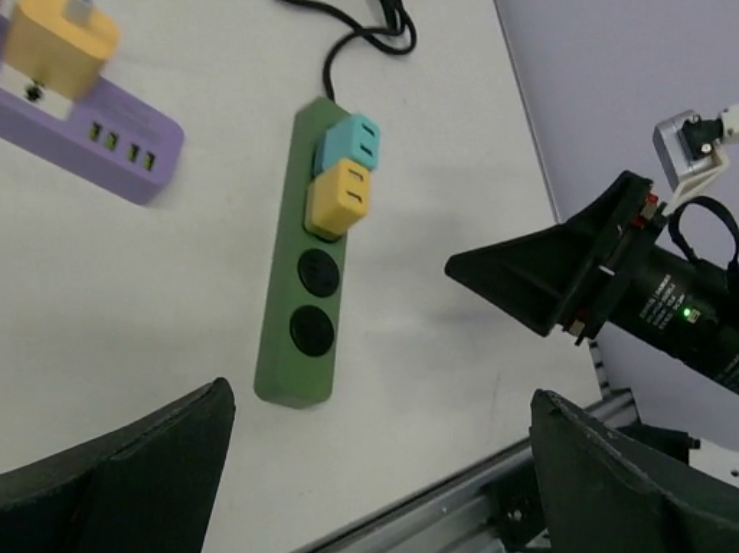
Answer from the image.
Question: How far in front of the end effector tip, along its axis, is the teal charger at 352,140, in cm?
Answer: 27.4 cm

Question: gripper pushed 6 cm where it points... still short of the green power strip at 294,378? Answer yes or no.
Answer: yes

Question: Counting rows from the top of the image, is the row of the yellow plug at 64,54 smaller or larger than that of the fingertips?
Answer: smaller

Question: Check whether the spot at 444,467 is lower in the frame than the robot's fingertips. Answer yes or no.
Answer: yes

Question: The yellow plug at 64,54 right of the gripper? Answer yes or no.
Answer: no

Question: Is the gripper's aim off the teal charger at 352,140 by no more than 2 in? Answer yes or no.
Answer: no

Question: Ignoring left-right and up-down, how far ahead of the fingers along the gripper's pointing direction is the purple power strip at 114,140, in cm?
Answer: 20.5 cm

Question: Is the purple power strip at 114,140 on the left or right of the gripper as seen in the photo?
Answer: left

